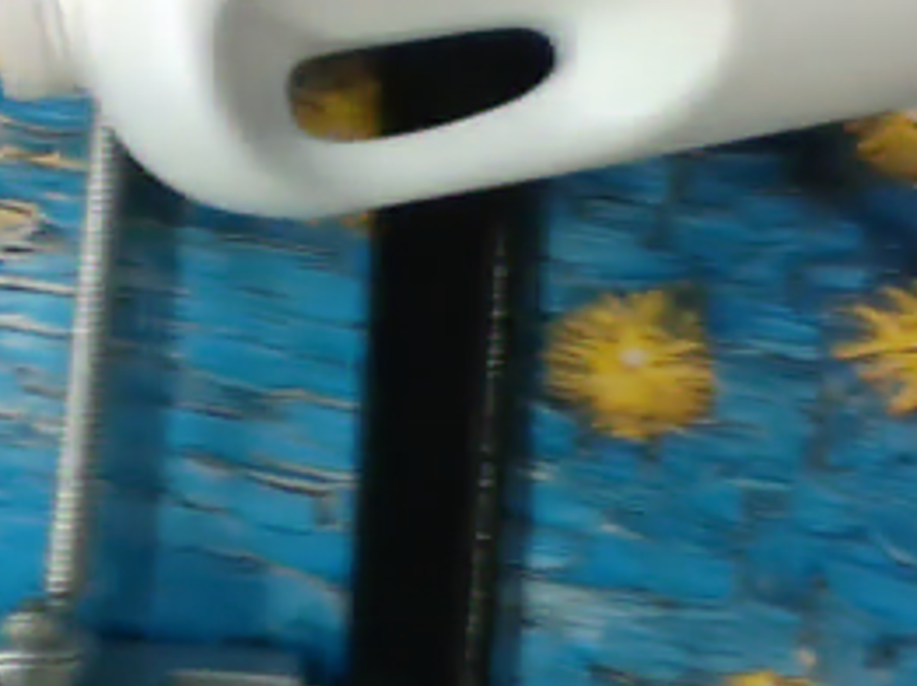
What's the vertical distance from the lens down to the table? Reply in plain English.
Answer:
It's 18.9 in up.
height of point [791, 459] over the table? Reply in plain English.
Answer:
Its height is 0.0 in.
